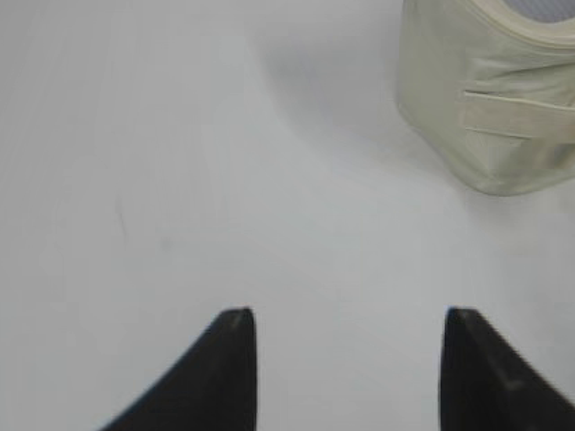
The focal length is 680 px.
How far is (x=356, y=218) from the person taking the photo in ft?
1.383

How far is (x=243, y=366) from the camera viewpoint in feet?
0.344

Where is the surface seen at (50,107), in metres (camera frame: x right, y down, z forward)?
(-0.167, -0.077, 0.491)

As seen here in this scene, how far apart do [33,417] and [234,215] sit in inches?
6.02

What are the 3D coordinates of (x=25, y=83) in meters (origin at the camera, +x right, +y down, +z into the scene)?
(-0.190, -0.097, 0.508)

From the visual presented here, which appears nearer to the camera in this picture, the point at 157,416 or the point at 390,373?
the point at 157,416

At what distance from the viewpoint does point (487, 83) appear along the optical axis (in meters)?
0.353

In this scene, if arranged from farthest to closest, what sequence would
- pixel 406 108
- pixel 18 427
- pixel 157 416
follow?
pixel 406 108 → pixel 18 427 → pixel 157 416

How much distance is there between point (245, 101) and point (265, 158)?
0.059 meters

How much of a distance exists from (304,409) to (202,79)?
0.871ft

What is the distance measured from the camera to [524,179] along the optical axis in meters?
0.405

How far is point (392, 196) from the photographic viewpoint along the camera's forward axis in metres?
0.432

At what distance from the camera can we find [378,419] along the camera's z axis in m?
0.342

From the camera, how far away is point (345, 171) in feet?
1.467

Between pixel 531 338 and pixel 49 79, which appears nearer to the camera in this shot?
pixel 531 338

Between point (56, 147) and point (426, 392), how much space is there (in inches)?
11.31

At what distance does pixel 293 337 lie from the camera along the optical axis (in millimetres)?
372

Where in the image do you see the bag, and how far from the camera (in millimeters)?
(499, 96), 358 millimeters
